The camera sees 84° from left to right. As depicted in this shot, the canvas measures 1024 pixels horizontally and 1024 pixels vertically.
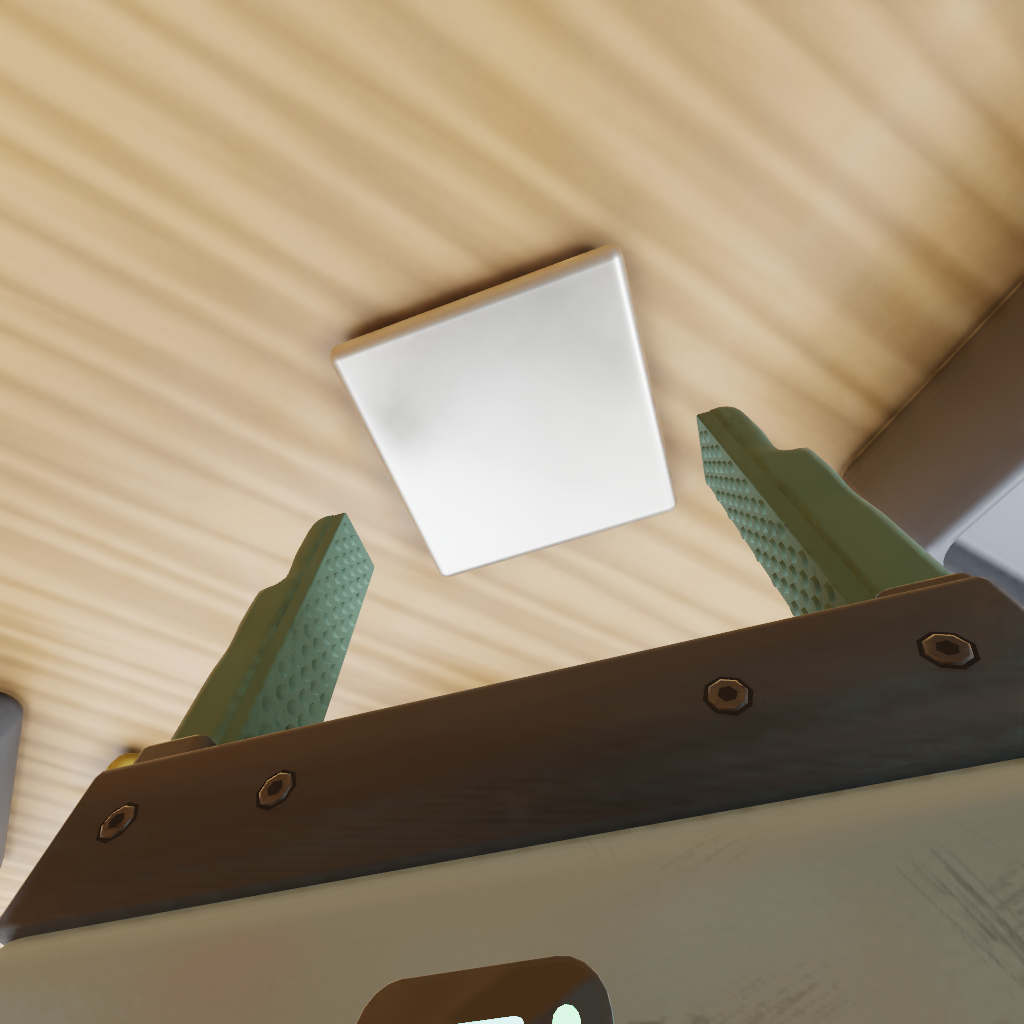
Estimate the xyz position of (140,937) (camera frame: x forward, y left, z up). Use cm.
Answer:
(5.3, 3.5, -4.0)

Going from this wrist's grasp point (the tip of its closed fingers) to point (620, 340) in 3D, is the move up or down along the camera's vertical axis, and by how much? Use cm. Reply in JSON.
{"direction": "up", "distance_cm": 4.6}

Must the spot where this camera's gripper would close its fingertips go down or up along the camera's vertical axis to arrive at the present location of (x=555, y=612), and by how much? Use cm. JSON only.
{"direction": "down", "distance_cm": 4.6}

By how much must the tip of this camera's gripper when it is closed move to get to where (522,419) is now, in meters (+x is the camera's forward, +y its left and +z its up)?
(0.023, 0.000, 0.025)

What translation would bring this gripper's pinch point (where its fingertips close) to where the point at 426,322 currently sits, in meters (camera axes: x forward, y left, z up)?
(0.008, 0.027, 0.050)

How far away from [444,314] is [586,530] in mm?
86

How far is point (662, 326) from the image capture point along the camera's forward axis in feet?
0.56

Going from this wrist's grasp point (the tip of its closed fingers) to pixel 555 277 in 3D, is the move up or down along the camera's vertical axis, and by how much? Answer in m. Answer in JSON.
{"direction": "up", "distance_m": 0.060}

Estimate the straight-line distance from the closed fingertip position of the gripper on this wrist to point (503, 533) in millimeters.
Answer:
46

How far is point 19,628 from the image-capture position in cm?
23.2

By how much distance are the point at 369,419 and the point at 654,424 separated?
89 mm

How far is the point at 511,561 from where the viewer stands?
21.8 centimetres

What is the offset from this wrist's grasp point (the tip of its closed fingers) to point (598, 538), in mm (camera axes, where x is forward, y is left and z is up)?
(60, -30, -14)

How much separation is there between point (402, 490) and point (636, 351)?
0.283 ft

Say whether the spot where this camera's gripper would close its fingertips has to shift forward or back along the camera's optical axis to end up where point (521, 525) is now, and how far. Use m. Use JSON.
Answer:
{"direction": "forward", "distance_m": 0.043}

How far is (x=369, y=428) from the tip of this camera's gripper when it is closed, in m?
0.06

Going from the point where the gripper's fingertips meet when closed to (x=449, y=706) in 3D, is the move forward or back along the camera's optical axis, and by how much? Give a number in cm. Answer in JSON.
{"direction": "back", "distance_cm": 8.6}

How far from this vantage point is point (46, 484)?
19.7 cm

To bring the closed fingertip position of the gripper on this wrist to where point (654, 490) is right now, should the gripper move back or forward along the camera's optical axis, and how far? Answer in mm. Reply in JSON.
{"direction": "forward", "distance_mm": 37}

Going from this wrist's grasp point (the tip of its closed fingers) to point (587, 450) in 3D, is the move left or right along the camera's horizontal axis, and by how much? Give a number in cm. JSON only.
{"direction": "right", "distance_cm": 2.1}
